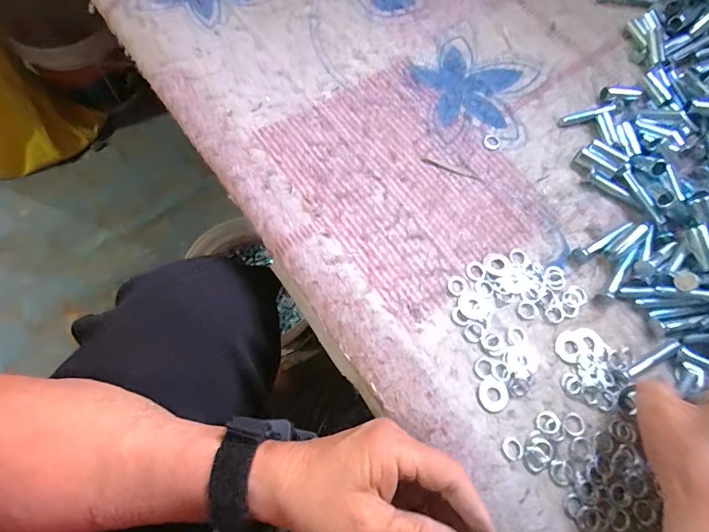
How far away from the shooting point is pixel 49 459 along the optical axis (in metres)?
0.23

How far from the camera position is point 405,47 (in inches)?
14.96

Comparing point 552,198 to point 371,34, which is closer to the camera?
point 552,198

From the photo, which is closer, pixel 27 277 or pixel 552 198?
pixel 552 198

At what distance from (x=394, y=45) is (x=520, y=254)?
0.23 metres

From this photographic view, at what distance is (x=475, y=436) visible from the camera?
0.26m

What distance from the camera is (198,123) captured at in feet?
1.09

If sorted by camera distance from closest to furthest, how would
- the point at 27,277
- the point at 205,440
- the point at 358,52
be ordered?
the point at 205,440, the point at 358,52, the point at 27,277

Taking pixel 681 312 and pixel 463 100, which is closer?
pixel 681 312

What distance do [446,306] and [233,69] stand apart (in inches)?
10.61

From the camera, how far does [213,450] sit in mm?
228

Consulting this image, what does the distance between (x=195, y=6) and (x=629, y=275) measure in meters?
0.44

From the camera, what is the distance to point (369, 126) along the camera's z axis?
1.159ft

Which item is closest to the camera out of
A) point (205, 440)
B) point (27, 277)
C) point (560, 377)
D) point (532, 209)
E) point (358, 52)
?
point (205, 440)

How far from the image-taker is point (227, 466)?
221mm

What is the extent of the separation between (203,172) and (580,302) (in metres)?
0.76

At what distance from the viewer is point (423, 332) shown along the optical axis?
286 millimetres

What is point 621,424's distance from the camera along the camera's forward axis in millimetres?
279

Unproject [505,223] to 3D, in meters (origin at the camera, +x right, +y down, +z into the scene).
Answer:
(0.122, -0.035, 0.330)

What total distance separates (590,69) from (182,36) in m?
0.38

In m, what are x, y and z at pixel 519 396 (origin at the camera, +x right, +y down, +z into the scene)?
(0.113, 0.089, 0.281)

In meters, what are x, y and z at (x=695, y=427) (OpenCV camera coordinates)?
(0.184, 0.087, 0.222)

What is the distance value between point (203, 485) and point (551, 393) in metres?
0.23
